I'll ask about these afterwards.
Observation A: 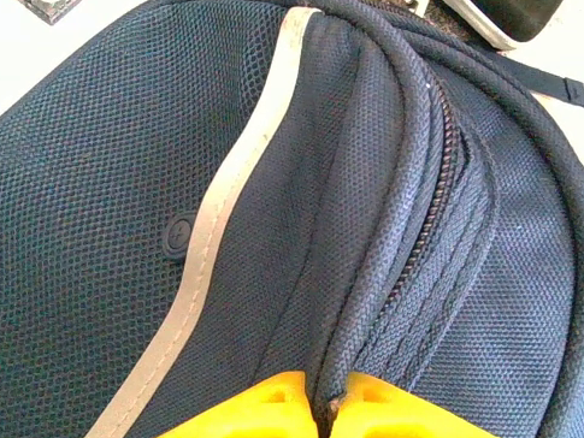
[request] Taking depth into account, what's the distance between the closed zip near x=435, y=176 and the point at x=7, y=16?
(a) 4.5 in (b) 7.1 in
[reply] b
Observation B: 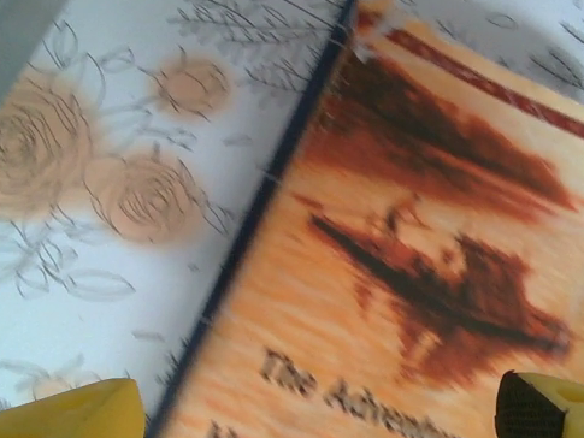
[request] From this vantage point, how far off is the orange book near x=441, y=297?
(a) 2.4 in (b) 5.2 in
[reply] b
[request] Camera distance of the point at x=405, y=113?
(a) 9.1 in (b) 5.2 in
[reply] b
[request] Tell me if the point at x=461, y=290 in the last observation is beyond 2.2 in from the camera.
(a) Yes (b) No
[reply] a
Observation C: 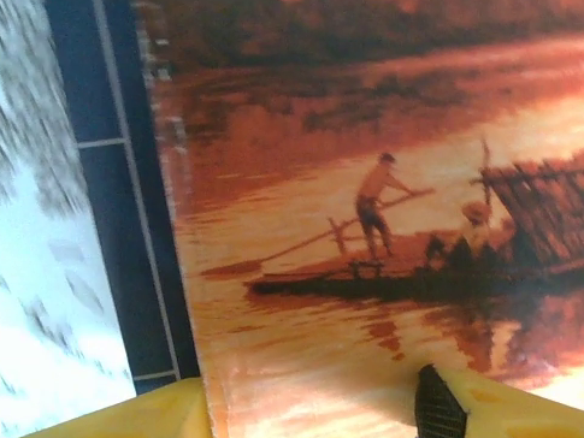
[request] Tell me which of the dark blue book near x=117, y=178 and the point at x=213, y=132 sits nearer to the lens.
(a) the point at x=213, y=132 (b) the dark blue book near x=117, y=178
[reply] a
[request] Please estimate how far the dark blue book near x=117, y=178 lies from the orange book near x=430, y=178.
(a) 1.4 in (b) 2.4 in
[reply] b
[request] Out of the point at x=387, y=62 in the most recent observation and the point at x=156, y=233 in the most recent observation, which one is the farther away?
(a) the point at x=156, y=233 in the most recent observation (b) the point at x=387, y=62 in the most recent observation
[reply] a
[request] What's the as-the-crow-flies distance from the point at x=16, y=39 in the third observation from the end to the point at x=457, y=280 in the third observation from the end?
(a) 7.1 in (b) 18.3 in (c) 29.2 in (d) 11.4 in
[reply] a
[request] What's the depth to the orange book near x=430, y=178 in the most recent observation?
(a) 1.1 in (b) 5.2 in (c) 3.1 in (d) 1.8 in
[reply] c
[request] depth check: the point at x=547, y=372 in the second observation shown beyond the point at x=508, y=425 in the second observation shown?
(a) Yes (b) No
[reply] a
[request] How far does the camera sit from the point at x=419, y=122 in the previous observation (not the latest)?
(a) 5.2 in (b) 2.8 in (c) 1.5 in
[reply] a
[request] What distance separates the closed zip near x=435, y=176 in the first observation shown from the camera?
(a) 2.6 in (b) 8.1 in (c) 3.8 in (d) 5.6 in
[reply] c
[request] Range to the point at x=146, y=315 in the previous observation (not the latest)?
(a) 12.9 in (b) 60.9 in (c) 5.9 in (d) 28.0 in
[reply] c
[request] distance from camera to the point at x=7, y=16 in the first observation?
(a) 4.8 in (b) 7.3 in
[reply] b
